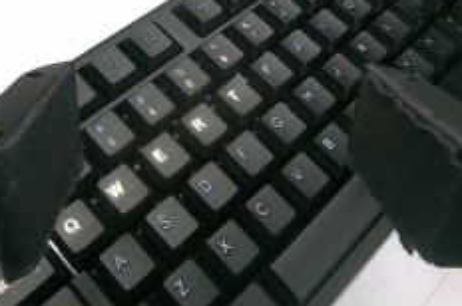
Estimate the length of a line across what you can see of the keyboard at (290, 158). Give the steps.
Physical span ~ 12.6 cm
Endpoints: (129, 26), (385, 236)
Span in the image = sqrt((385 - 129)**2 + (236 - 26)**2) = 331 px
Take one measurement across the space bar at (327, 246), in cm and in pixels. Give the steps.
Physical span ~ 1.5 cm
Endpoints: (307, 228), (341, 259)
Span in the image = sqrt((341 - 307)**2 + (259 - 228)**2) = 46 px
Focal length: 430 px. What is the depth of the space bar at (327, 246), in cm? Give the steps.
Distance = focal length * physical span / span in the image = 430 * 1.5 / 46 = 14.0 cm
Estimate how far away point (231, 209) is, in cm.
14.9
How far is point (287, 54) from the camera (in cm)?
17.8
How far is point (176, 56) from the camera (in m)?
0.18
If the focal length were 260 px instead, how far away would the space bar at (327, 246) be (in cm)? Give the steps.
Distance = focal length * physical span / span in the image = 260 * 1.5 / 46 = 8.5 cm
